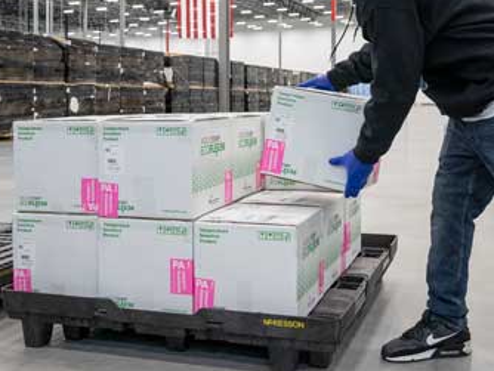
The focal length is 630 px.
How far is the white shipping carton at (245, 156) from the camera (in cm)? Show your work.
Endpoints: (246, 113), (246, 195)
True size ≈ 33.4 cm
Size in pixels = 195 - 113 = 82 px
Distance = focal length × true size / size in pixels = 630 × 33.4 / 82 = 256.6 cm
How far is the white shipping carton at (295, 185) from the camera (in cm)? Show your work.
Endpoints: (264, 187), (329, 189)
True size ≈ 28.8 cm
Size in pixels = √((329 - 264)² + (189 - 187)²) = 65 px
Distance = focal length × true size / size in pixels = 630 × 28.8 / 65 = 279.1 cm
